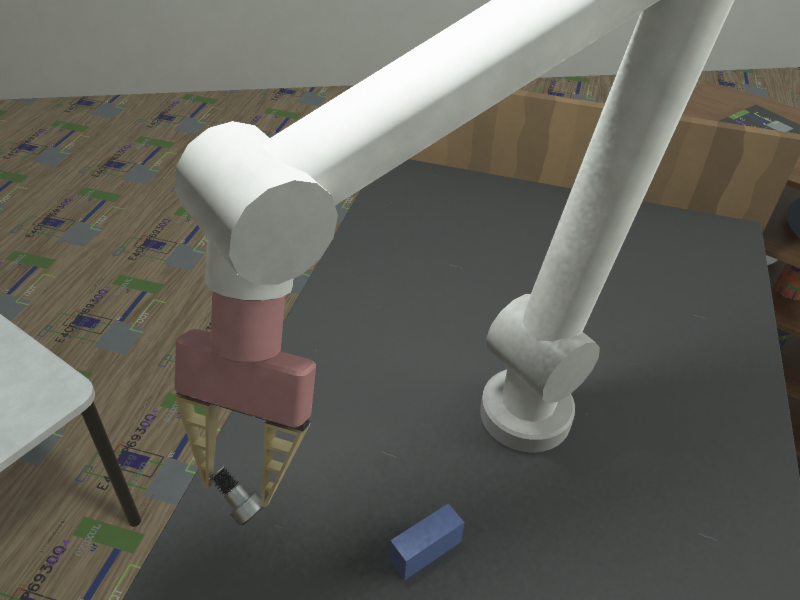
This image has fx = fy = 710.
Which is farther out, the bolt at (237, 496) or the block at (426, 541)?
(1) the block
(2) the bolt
(1) the block
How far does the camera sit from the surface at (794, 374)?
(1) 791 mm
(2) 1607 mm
(2) 1607 mm
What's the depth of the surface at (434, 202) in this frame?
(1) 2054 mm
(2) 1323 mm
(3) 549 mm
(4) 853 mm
(2) 1323 mm
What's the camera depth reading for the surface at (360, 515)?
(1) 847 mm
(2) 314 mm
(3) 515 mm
(1) 847 mm
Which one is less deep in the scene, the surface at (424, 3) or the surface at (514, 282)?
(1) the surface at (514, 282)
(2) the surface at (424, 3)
(1) the surface at (514, 282)
